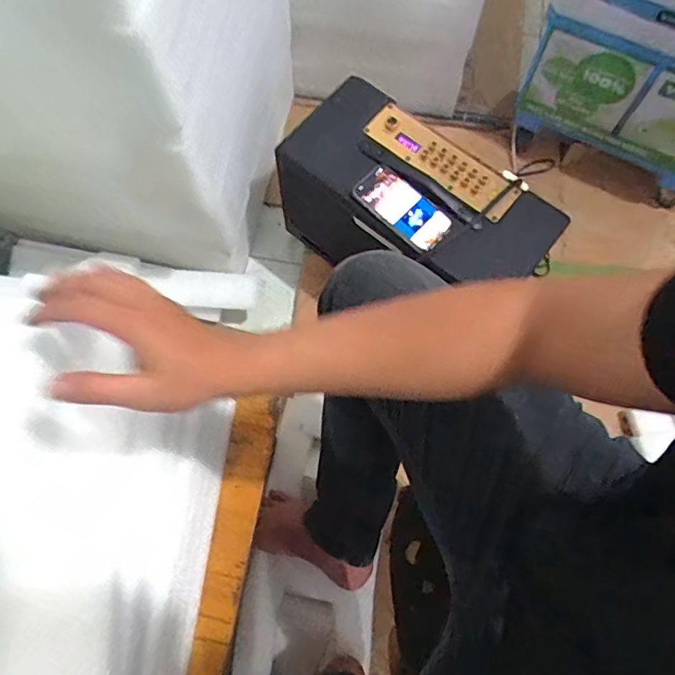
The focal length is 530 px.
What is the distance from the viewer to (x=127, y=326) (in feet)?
1.225

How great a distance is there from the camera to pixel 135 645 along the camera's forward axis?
48.7 centimetres

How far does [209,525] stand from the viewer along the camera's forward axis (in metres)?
0.662

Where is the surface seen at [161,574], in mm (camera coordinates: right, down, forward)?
(-179, 241, 533)

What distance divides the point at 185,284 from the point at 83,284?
0.718 m

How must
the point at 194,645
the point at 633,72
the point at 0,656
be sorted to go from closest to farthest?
the point at 0,656 → the point at 194,645 → the point at 633,72

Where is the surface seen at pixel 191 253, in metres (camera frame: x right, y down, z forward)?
(-0.290, -0.168, 1.043)

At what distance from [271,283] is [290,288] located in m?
0.085

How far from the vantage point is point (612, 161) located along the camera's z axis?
1295 mm

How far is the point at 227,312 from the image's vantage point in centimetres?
112.9

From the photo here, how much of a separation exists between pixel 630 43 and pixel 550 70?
0.164 meters

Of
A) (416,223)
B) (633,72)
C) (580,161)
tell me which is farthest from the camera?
(580,161)

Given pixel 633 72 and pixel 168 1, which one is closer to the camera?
pixel 168 1

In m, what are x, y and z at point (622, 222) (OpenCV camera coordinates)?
(0.707, -0.284, 1.301)

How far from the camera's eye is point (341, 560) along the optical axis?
2.654ft

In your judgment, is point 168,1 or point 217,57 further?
point 217,57

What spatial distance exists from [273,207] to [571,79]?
2.341 feet

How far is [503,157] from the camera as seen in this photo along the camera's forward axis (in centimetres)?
133.3

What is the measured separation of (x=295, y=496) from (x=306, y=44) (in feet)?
3.646

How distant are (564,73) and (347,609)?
1.165 m

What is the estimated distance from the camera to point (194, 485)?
60.9 centimetres

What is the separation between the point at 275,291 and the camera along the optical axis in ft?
3.877

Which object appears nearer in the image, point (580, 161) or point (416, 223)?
point (416, 223)
